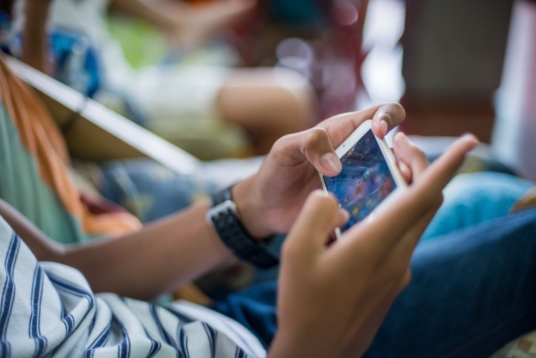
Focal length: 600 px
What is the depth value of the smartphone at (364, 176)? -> The camera depth at the smartphone at (364, 176) is 15 inches.
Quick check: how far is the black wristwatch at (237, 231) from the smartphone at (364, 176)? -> The real-world distance between the black wristwatch at (237, 231) and the smartphone at (364, 176) is approximately 5 inches.
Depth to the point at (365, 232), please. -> The camera is separated from the point at (365, 232) by 12 inches.
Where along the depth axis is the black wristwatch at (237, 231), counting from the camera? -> The black wristwatch at (237, 231) is at a depth of 18 inches.
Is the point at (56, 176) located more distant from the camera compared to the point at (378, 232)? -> yes
